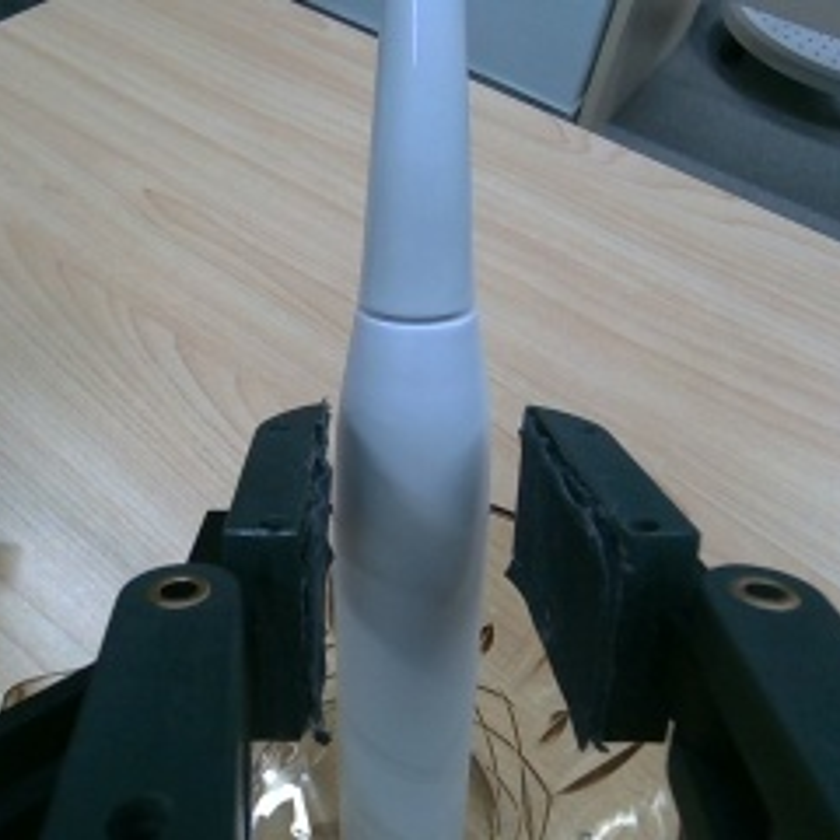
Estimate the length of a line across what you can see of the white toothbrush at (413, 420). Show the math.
Real size ≈ 1.8 cm
Edges: (337, 420), (488, 420)
Size in the image = 488 - 337 = 151 px
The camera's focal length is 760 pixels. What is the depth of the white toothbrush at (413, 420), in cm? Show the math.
Depth = focal length * real size / size in the image = 760 * 1.8 / 151 = 9.1 cm
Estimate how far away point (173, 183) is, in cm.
33.7
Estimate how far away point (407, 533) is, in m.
0.092
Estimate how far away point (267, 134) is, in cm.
36.3
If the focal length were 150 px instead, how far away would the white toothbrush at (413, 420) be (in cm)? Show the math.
Depth = focal length * real size / size in the image = 150 * 1.8 / 151 = 1.8 cm
